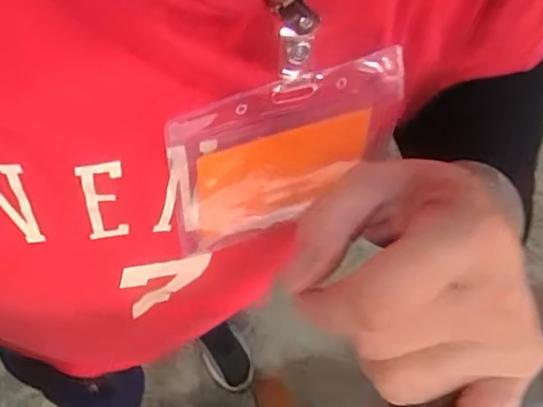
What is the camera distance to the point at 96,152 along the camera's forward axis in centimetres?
20.9

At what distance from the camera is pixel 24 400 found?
130.7 centimetres

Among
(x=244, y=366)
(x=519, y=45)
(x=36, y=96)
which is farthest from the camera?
(x=244, y=366)

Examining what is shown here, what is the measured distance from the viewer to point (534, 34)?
361mm

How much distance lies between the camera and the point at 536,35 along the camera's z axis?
1.189 ft

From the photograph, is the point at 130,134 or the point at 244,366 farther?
the point at 244,366

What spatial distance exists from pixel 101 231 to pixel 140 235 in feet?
0.06

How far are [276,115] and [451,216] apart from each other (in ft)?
0.24

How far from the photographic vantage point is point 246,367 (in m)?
1.35

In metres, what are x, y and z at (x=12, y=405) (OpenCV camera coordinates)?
(-0.569, 0.446, 1.302)

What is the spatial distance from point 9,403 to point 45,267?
121.4 cm

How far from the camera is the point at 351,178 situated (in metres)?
0.23

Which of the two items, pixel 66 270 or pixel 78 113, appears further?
pixel 66 270

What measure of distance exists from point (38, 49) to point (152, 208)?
80 mm

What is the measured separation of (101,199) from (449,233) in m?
0.13

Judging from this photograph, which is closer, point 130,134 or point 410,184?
point 130,134

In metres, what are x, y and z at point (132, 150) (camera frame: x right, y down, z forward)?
(-0.050, -0.019, 0.214)

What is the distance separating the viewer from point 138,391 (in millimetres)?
1117

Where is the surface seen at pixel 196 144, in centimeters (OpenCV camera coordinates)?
(-2.8, -2.2, 22.6)

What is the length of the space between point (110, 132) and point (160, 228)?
0.06 m

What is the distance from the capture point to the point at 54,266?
0.27 metres

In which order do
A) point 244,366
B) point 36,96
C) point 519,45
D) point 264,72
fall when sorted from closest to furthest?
point 36,96, point 264,72, point 519,45, point 244,366

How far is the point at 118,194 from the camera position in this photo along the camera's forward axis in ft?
0.75
